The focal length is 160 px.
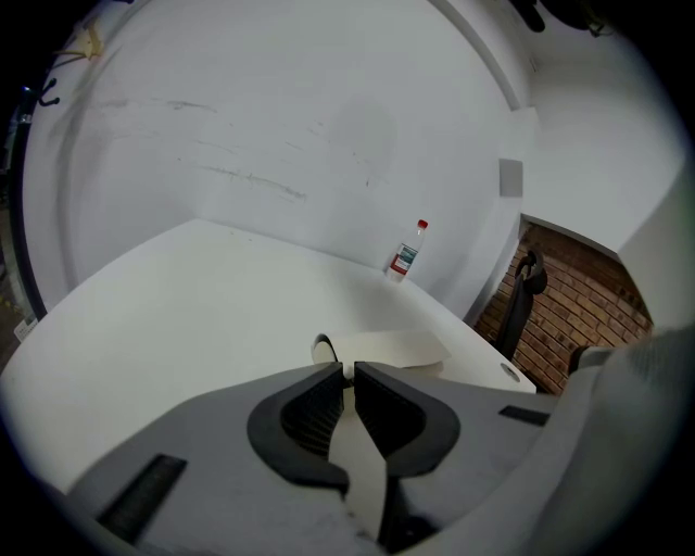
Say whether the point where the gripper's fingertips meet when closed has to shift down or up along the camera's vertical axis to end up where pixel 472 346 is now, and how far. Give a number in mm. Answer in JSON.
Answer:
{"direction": "down", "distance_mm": 128}

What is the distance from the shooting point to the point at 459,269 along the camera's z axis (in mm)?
894

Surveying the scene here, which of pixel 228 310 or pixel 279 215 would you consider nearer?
pixel 228 310

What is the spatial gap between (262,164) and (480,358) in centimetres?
73.0

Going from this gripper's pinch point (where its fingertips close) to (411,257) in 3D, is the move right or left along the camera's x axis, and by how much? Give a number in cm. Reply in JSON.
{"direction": "right", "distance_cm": 20.3}

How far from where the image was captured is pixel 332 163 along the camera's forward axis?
0.416 m

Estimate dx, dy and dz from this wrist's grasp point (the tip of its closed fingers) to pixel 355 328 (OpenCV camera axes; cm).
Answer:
(0.3, 2.5, 13.3)

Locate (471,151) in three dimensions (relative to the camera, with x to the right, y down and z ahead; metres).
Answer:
(0.591, -0.604, 0.557)

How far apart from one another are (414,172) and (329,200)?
13.32 inches

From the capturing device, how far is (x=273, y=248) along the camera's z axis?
0.384 metres

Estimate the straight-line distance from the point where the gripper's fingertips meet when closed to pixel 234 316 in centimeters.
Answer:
14.9

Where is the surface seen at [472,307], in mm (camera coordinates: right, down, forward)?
(785, 195, 880)

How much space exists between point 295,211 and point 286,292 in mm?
292

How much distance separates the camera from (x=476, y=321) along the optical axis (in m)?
0.960

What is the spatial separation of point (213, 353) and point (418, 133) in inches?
30.33

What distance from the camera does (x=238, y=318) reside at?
0.163 meters

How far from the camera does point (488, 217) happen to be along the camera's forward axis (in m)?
0.808

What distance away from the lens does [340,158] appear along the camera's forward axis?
0.415m

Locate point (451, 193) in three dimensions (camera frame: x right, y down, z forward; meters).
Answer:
(0.461, -0.375, 0.619)

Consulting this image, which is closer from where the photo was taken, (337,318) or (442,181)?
(337,318)

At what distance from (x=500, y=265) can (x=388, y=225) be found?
845 mm

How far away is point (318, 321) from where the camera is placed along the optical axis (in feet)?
0.728

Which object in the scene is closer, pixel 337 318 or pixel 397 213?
pixel 337 318

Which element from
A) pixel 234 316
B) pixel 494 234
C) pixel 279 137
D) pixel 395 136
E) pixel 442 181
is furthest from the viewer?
pixel 494 234

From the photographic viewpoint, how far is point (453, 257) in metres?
0.817

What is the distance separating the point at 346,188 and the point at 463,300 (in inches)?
37.20

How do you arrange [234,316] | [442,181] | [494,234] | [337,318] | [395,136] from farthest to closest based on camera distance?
[494,234], [442,181], [395,136], [337,318], [234,316]
